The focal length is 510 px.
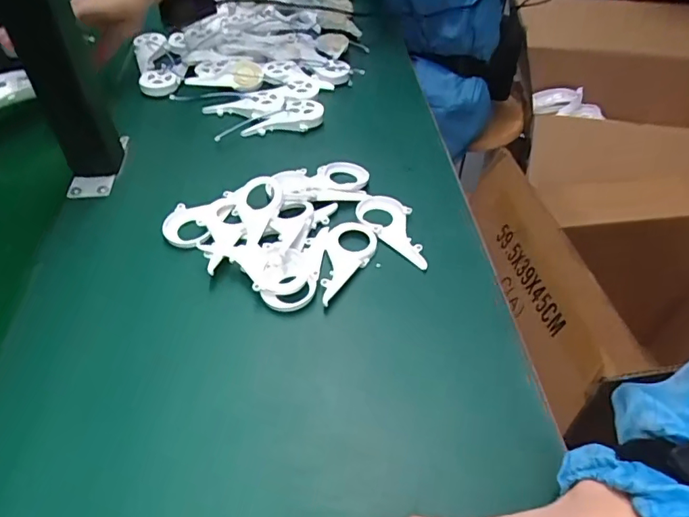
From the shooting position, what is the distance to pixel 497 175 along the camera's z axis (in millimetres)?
744

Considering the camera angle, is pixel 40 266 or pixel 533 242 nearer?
pixel 40 266

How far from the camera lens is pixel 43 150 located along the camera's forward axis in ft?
1.75

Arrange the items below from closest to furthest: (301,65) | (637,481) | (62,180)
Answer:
(637,481), (62,180), (301,65)

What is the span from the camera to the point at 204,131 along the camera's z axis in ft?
1.90

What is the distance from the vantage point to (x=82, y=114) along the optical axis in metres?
0.46

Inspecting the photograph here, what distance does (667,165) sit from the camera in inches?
45.71

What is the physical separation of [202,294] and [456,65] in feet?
2.61

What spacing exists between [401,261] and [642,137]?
1.00 metres

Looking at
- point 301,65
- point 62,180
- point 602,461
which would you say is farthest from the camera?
point 301,65

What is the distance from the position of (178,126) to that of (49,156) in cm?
13.5

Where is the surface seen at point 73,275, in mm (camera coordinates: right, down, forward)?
(-231, 15, 431)

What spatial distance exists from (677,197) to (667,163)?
0.277ft

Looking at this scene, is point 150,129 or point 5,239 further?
point 150,129

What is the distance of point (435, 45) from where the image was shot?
0.93m

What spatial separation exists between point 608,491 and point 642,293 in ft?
3.33

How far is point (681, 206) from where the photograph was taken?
118.2cm

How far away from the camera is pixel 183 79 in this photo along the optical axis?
2.020ft

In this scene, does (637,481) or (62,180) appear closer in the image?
(637,481)

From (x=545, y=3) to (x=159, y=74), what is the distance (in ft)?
2.53

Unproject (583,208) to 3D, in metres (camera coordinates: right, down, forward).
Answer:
(0.533, -0.111, 1.131)

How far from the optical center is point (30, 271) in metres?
0.43

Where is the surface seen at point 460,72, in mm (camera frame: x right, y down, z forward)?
(236, -380, 1034)
